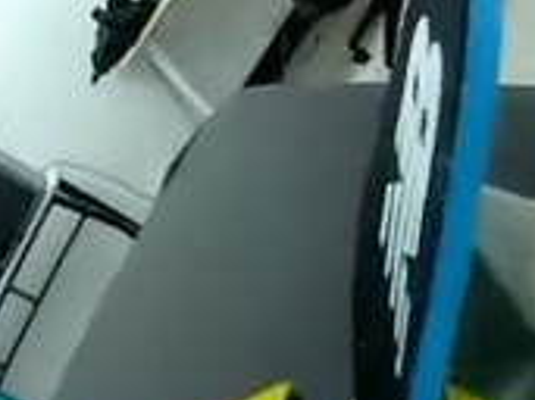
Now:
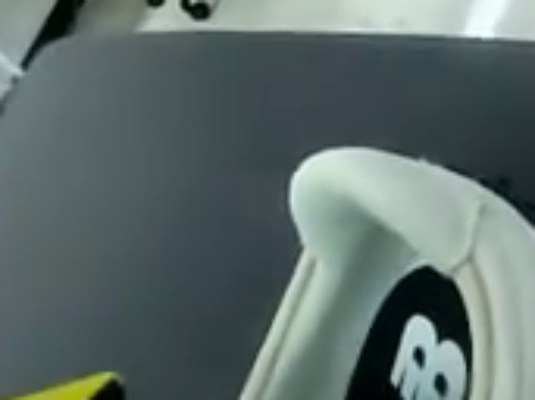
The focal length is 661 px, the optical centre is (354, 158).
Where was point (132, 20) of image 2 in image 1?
[337, 75]
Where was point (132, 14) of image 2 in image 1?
[337, 69]
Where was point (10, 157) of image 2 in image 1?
[183, 201]
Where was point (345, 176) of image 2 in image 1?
moved
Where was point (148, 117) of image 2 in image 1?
[313, 167]
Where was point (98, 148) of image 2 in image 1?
[263, 196]
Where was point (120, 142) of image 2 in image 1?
[284, 191]
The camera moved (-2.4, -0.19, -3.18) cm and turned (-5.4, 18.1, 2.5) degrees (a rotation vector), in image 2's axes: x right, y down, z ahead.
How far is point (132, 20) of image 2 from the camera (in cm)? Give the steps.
Match in image 1: (337, 75)
Lens distortion: too large to triangulate
Estimated depth ≈ 256.9 cm
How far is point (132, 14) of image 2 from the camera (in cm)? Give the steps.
Match in image 1: (337, 69)
Lens distortion: too large to triangulate
Estimated depth ≈ 259.4 cm
